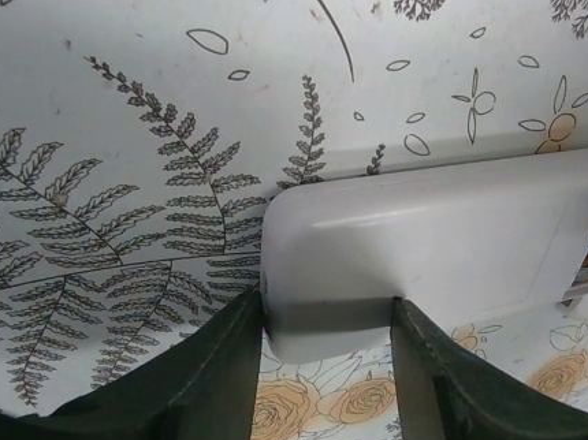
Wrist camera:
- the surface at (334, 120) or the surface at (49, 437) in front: The surface at (49, 437)
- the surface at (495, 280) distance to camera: 6.1 inches
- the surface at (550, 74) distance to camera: 5.5 inches
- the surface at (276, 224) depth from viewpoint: 4.9 inches
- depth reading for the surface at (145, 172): 4.7 inches
